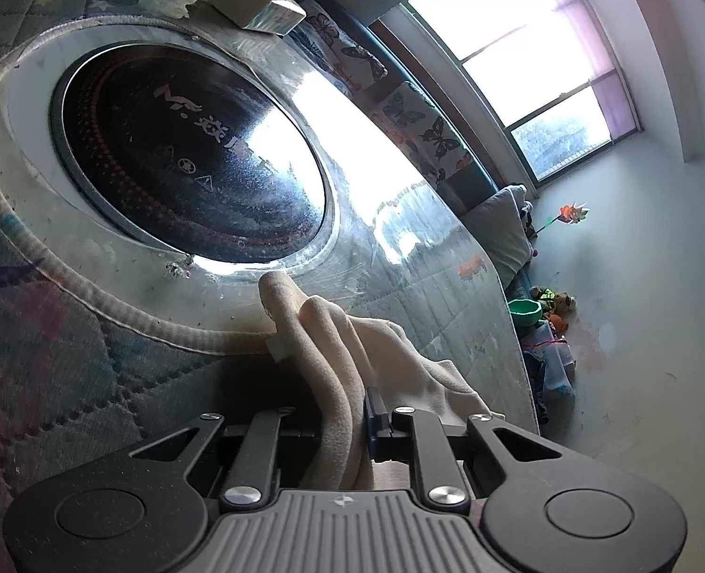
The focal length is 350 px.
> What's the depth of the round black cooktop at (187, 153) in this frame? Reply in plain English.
It's roughly 18.6 centimeters from the lens.
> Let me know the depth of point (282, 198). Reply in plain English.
24.0 centimeters or so.
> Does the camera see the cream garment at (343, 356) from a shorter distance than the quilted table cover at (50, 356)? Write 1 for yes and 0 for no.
0
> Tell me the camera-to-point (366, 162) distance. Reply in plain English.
40.7 centimeters from the camera.
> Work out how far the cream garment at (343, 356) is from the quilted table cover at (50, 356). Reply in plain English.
Around 11.3 centimeters.
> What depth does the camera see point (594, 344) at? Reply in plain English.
Somewhere near 182.7 centimeters.
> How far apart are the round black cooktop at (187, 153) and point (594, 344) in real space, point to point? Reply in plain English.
They're about 235.6 centimeters apart.
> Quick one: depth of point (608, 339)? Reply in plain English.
It's 177.0 centimeters away.
